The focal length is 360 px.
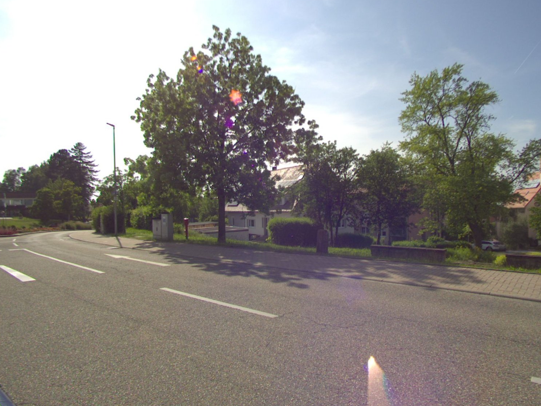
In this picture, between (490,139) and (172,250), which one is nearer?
(172,250)

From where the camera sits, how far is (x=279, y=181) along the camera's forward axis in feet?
57.5

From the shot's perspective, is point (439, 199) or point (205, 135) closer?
point (205, 135)

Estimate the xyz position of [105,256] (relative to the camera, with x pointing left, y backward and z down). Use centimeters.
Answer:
(603, -1330, 189)

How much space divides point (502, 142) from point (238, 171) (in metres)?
31.2

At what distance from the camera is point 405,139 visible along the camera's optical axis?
1368 inches

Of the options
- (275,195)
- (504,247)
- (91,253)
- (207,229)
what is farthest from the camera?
(504,247)

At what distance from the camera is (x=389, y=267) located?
908 centimetres

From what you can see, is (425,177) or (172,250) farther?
(425,177)

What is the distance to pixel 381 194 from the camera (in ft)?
88.2

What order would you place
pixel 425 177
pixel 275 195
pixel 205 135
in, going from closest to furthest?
pixel 275 195
pixel 205 135
pixel 425 177

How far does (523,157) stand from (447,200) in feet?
31.8

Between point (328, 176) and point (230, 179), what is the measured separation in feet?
44.0

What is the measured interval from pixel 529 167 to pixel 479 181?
6.66 m

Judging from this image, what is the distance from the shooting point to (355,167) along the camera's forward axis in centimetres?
2840

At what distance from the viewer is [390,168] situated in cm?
2682

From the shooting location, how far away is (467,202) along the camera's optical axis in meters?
28.0

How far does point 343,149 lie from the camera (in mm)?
27838

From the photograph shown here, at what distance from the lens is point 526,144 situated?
3141 cm

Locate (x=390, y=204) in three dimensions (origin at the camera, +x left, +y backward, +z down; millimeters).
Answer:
(-8773, -26367, 141)

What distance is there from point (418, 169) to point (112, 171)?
26.9 meters

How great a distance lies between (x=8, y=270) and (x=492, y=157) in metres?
32.4

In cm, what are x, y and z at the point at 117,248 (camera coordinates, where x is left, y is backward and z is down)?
(730, -1727, 209)
